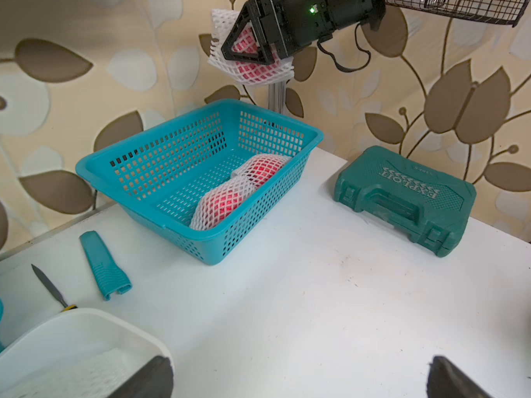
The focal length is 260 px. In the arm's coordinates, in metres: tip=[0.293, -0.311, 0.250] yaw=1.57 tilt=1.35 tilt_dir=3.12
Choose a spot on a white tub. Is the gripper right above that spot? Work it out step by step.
White tub: pixel (89, 324)
Spot straight below the gripper: below the image
Gap right in the image ≈ -0.204 m
Gap up in the image ≈ 0.103 m
Image right, in the arm's axes = (cos(yaw), sin(yaw)) = (cos(1.57), sin(1.57)) = (0.001, 1.000)
Image up, in the arm's axes = (-sin(yaw), cos(yaw)) = (-1.000, 0.001)
Move = gap right × image right + gap up × image up = -0.204 × (0.001, 1.000) + 0.103 × (-1.000, 0.001) = (-0.103, -0.204) m
New position = tip + move = (0.293, -0.311) + (-0.103, -0.204) = (0.190, -0.515) m
Distance to move = √((-0.103)² + (-0.204)²) = 0.229 m
Lined up (within 0.02 m)? 0.229 ≥ 0.02, so no
